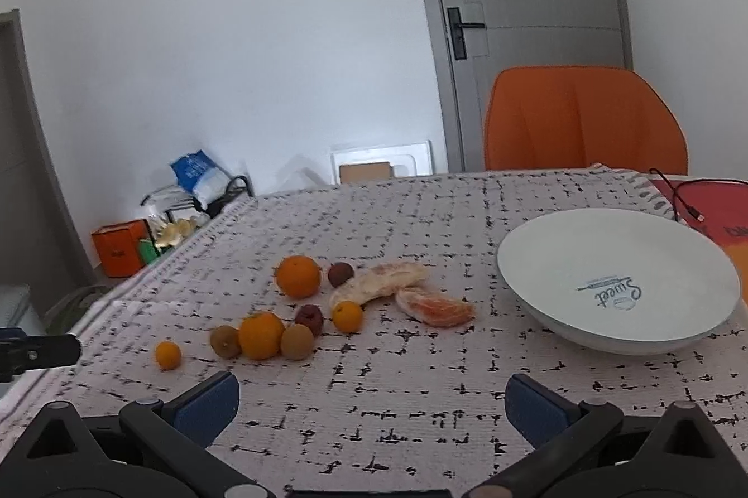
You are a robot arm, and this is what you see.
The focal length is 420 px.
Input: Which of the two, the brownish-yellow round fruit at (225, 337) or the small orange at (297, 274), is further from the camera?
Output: small orange
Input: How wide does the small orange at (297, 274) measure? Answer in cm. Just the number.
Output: 4.2
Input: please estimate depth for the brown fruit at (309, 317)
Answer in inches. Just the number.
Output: 12.9
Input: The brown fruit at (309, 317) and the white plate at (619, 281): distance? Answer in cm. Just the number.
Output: 26.1
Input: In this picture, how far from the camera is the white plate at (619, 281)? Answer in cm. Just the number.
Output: 30.9
